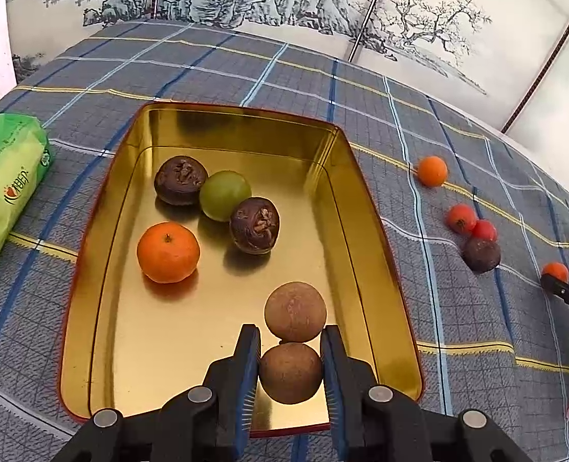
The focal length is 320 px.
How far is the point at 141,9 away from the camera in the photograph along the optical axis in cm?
56.0

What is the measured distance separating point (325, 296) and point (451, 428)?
0.517 ft

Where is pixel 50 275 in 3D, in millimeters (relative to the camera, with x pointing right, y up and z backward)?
(-159, -27, -169)

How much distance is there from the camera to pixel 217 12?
0.592m

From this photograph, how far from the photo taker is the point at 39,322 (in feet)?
0.483

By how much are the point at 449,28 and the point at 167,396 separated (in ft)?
2.808

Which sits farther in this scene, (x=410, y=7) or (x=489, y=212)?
(x=410, y=7)

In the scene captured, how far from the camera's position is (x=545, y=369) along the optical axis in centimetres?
21.5

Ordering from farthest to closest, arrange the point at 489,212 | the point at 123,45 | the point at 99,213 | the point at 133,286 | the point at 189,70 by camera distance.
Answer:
1. the point at 123,45
2. the point at 189,70
3. the point at 489,212
4. the point at 133,286
5. the point at 99,213

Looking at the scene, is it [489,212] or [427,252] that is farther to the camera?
[489,212]

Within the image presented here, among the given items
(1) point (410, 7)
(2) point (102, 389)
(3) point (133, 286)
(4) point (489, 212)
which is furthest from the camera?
(1) point (410, 7)

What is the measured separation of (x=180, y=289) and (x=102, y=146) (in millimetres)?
170

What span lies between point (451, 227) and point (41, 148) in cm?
39.3

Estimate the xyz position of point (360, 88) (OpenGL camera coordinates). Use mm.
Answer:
(126, 242, -482)

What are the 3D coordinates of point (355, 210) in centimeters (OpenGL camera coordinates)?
(5.3, 1.5, -23.2)

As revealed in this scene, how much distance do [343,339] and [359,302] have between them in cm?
2.8

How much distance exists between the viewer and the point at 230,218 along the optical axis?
215 millimetres

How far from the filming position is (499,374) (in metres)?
0.183

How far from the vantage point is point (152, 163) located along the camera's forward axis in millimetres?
254

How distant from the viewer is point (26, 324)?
0.143 meters

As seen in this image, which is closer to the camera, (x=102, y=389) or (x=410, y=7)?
(x=102, y=389)

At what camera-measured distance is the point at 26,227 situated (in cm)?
18.4

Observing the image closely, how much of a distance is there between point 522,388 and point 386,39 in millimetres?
745
